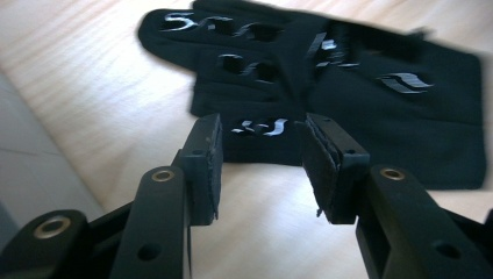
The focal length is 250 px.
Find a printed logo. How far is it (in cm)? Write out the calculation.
Pixel: (405, 83)
Edges: (405, 73), (405, 93)
Span in the image = 93 - 73 = 20 px
Real span ≈ 1.2 cm
Distance from the camera = focal length × real span / span in the image = 250 × 1.2 / 20 = 15.0 cm
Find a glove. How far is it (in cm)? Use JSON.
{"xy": [285, 64], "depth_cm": 15.1}
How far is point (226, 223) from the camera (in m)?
0.14
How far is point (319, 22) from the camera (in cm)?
15.7
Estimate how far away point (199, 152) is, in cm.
8.0
